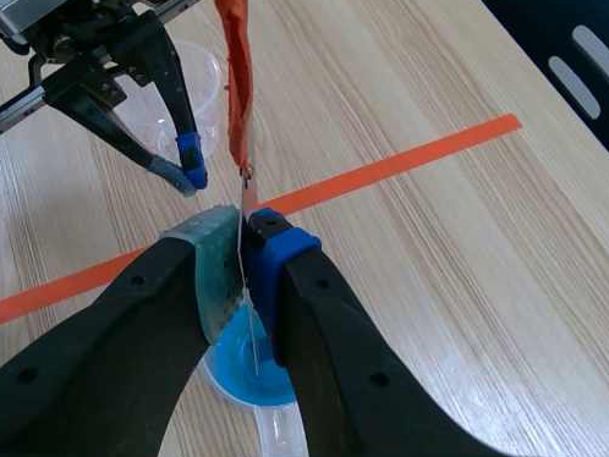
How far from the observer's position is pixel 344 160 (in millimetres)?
467

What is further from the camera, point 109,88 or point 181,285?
point 109,88

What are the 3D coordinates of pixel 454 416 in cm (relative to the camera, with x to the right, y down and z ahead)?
(11.7, 14.7, 38.1)

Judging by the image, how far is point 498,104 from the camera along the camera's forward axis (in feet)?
1.650

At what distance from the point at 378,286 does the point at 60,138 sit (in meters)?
0.338

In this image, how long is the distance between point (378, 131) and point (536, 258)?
18.9 centimetres

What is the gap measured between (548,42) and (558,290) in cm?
43.3

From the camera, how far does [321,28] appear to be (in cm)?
53.4

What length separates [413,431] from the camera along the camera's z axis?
0.060 metres

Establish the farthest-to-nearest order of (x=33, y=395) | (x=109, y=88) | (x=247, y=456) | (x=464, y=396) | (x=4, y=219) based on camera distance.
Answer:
(x=4, y=219), (x=464, y=396), (x=247, y=456), (x=109, y=88), (x=33, y=395)

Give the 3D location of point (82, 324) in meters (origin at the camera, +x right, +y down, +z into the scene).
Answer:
(-0.035, 0.015, 0.074)

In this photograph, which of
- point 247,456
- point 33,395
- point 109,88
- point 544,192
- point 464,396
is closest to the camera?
point 33,395

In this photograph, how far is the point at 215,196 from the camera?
17.51 inches

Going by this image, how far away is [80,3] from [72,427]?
8.94 inches

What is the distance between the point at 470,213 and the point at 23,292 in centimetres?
40.4

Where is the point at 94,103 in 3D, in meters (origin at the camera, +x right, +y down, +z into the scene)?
(-0.108, -0.065, 0.241)

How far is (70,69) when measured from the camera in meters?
0.238

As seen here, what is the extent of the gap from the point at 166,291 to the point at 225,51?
476 mm

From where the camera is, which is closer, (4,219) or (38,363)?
(38,363)

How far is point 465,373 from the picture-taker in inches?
15.52

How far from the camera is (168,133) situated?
0.462 m

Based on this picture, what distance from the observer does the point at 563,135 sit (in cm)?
49.2

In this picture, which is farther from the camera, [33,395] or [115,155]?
[115,155]
